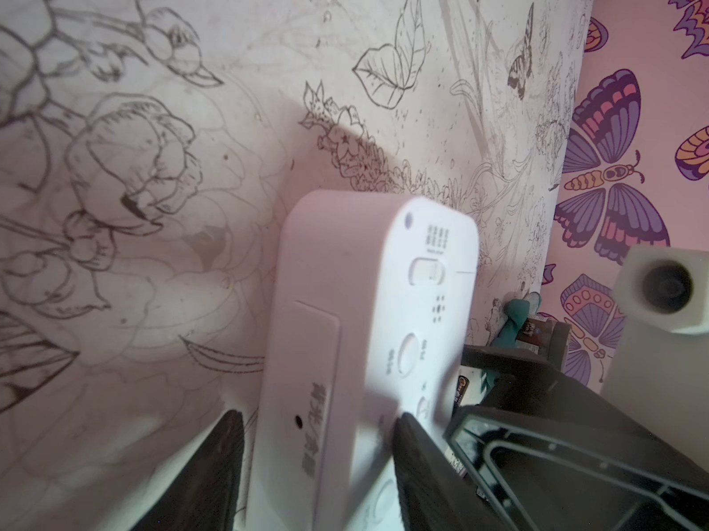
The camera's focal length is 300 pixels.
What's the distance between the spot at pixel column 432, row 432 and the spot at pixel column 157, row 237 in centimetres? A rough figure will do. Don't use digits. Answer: eleven centimetres
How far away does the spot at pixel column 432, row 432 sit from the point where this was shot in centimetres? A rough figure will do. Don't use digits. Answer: twelve centimetres
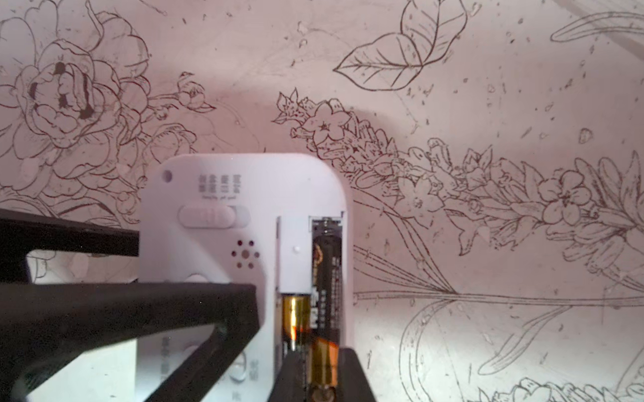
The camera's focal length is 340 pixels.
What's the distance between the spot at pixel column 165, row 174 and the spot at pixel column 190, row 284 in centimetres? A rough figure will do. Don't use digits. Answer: four centimetres
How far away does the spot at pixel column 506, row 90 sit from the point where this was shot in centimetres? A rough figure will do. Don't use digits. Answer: fifteen centimetres
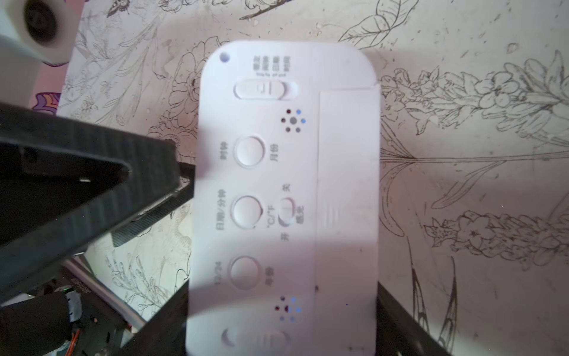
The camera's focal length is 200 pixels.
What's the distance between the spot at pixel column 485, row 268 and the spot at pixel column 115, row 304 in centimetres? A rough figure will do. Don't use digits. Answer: thirty-seven centimetres
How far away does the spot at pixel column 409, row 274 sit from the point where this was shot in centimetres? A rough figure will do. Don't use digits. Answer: thirteen centimetres
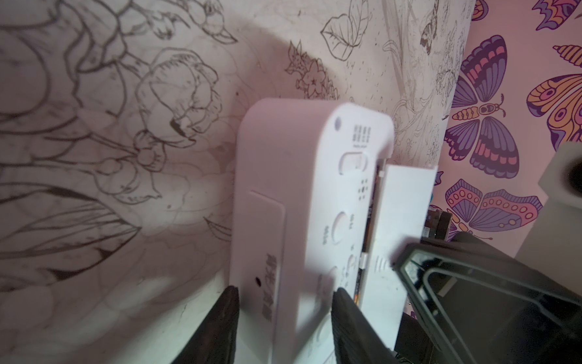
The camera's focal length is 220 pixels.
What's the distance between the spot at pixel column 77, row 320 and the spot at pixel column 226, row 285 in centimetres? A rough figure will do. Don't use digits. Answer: six centimetres
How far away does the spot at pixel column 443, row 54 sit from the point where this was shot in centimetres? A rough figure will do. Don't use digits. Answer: thirty-eight centimetres
